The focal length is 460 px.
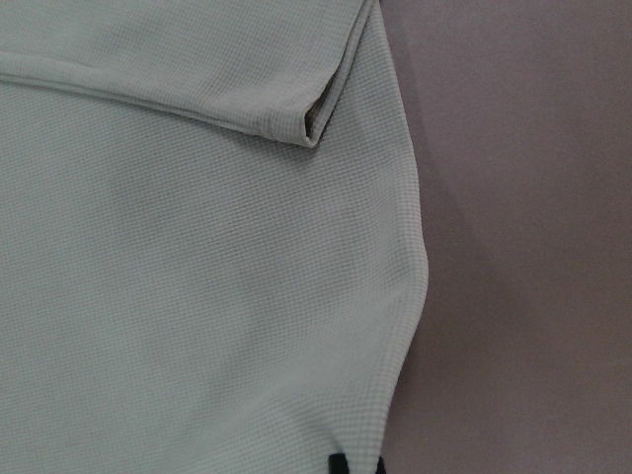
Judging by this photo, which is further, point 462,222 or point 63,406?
point 63,406

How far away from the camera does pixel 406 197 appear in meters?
0.20

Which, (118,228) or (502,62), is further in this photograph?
(118,228)

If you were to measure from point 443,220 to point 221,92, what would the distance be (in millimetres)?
122

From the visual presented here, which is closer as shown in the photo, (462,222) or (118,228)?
(462,222)

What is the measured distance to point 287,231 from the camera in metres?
0.22

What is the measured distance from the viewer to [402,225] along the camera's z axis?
202 mm

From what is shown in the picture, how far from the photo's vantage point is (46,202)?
9.35 inches

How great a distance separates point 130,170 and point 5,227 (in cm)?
7.6

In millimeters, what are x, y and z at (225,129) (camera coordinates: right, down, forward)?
(-45, -52, 223)

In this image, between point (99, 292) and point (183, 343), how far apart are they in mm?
52

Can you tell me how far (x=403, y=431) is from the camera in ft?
0.68

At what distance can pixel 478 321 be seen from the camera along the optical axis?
0.20 metres

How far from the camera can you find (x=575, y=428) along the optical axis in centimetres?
19.6

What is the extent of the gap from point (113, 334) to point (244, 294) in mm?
71

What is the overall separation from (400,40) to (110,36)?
0.482 ft

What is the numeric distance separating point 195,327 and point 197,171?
76 millimetres

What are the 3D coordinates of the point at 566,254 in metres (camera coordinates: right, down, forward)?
(0.108, 0.008, 0.199)

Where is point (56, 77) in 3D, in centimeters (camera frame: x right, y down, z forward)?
(-13.6, -8.3, 23.8)

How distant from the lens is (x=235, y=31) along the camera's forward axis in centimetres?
22.2

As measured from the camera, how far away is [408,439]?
207mm
